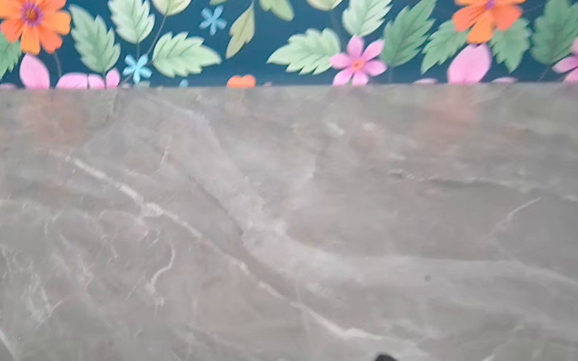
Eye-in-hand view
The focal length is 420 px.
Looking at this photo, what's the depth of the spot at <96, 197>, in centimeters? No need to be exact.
31 cm.
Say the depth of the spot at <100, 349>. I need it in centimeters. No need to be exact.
23 cm.
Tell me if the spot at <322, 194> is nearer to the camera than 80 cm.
Yes.
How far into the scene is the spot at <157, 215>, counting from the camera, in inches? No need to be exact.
12 in.
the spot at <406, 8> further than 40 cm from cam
Yes.
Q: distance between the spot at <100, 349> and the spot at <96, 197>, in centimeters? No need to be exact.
12 cm.
